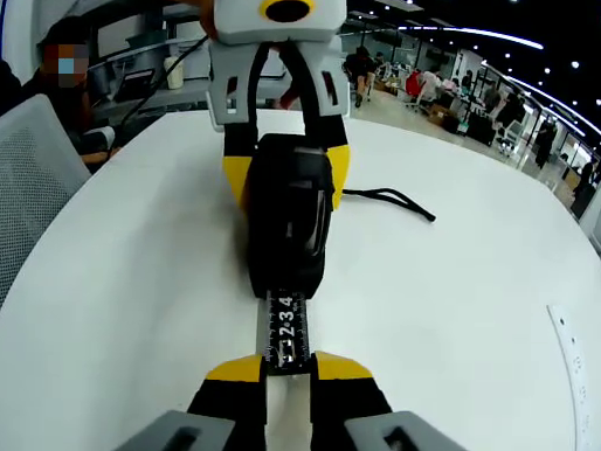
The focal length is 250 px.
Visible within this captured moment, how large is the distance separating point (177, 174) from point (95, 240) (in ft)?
0.39

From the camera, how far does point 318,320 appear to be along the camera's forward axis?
0.487 feet

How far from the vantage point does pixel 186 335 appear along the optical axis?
128 mm

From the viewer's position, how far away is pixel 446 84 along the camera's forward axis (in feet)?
11.87

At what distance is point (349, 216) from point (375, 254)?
48 millimetres

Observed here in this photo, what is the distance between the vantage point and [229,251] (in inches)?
7.15

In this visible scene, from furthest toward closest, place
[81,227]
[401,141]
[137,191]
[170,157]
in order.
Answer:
[401,141] > [170,157] > [137,191] > [81,227]

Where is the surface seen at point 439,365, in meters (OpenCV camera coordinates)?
(0.095, 0.092, 0.128)

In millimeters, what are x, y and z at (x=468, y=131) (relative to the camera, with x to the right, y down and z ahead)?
(3092, -1767, 3564)

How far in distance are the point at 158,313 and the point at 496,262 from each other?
0.32 m

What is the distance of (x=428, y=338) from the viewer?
0.14 m

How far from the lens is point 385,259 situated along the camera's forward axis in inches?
7.63

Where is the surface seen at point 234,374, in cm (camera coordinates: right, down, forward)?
(-2.5, 5.7, 8.1)

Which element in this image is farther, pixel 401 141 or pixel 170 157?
pixel 401 141

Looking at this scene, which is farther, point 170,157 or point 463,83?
point 463,83

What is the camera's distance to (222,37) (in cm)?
11.6

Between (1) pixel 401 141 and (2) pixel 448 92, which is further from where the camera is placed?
(2) pixel 448 92

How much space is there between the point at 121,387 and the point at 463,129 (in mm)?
4906

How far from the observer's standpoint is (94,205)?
7.94 inches

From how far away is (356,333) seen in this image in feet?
0.47

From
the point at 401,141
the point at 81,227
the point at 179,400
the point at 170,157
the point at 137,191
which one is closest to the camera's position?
the point at 179,400

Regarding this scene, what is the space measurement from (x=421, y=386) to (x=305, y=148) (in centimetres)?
15.9

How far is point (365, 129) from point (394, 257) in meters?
0.32
